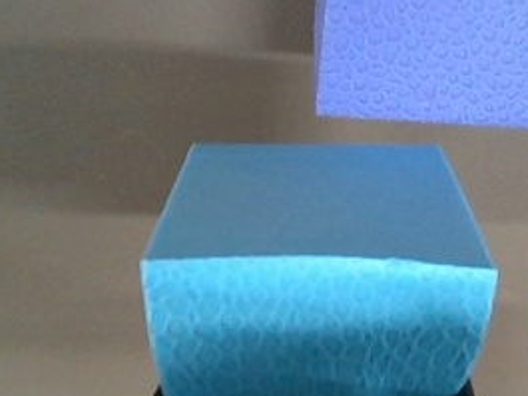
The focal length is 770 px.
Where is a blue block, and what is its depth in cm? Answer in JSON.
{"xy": [319, 277], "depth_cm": 13.3}
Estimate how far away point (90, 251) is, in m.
0.28
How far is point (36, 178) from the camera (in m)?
0.27
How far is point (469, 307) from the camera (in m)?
0.14
